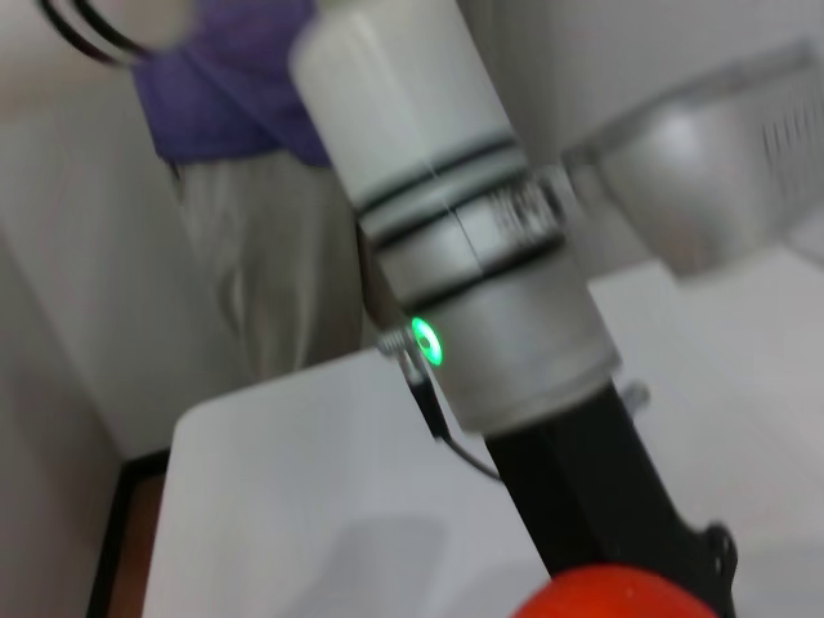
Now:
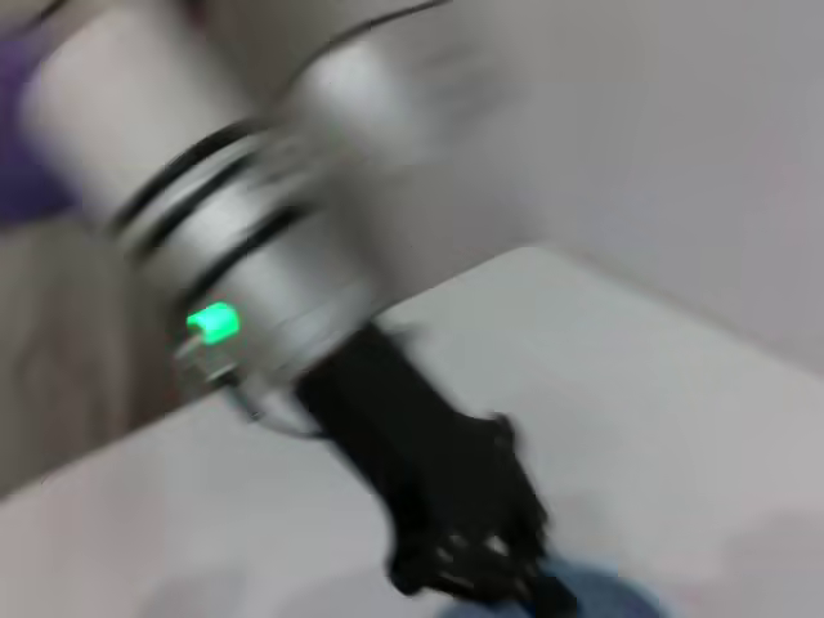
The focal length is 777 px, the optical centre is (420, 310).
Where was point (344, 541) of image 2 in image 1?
[500, 532]
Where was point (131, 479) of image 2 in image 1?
[290, 430]
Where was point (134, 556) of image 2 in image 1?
[287, 509]
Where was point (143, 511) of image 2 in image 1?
[299, 464]
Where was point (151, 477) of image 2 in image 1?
[308, 431]
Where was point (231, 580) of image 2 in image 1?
[380, 550]
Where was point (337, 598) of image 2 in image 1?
[490, 591]
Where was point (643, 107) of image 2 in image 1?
out of view
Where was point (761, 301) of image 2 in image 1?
out of view
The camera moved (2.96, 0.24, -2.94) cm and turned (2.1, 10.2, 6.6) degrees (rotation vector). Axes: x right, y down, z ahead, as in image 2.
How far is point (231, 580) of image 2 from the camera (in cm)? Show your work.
In image 1: (380, 550)
Lens distortion: small
Corrected for the turn = (380, 550) rotated by (-2.1, -10.2, -6.6) degrees = (268, 599)
Disparity in x = 268 − 231 = 37 px
Pixels from centre = 268 − 420 = -152 px
Depth = (focal length × move right − pixels from centre × move ahead) ÷ disparity = (777 × 2.96 − (-152) × (-2.94)) ÷ 37 = (2299.92 − 446.88) ÷ 37 = 1853.04 ÷ 37 = 50.1 cm
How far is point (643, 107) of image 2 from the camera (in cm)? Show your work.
In image 1: out of view, so can't triangulate
Estimated depth ≈ 58.2 cm
